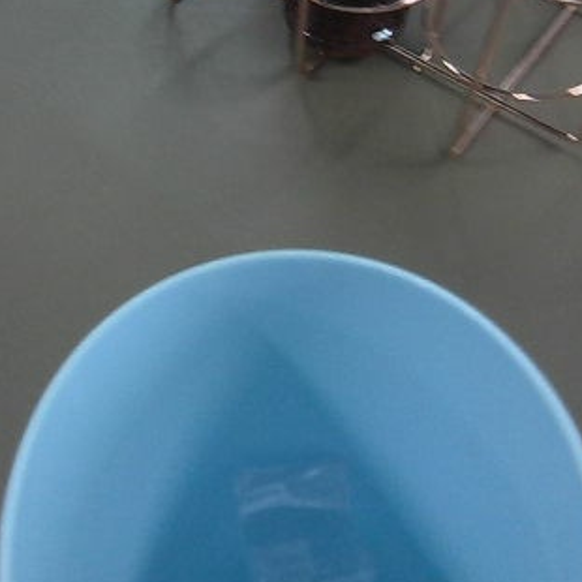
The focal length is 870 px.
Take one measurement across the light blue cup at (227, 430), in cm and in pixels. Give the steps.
True size ≈ 8.2 cm
Edge pixels: (27, 430), (575, 430)
Size in pixels = 575 - 27 = 548 px
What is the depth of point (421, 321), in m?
0.149
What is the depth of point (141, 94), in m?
0.438
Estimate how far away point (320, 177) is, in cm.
40.8
